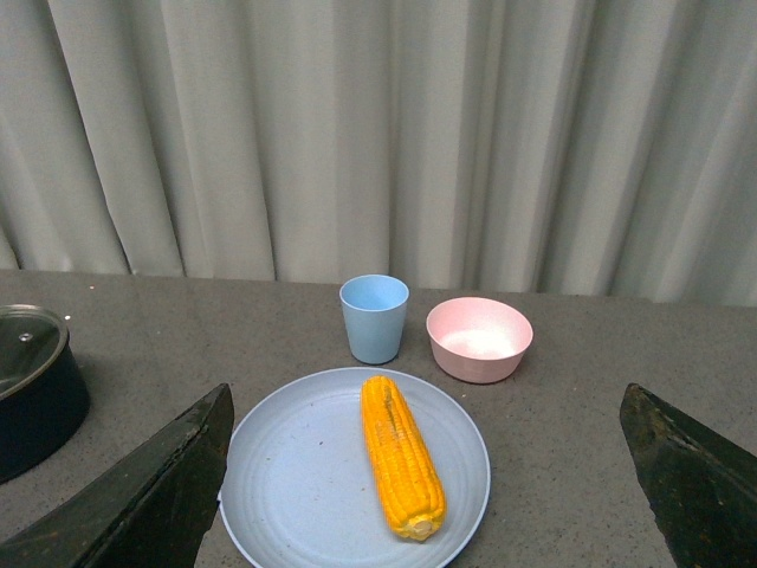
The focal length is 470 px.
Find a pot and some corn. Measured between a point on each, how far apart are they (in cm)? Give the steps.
Pot: at (34, 402), depth ≈ 40.7 cm
Corn: at (402, 456), depth ≈ 37.3 cm
Offset in the image plane ≈ 32.1 cm
Depth offset = 40.7 - 37.3 = 3.4 cm
Total distance = √(offset in the image plane² + depth offset²) = √(32.1² + 3.4²) = 32.3 cm
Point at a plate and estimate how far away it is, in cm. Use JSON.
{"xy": [296, 484], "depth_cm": 40.6}
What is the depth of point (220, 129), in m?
0.59
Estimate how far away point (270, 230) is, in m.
0.69
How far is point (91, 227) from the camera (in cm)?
69.3
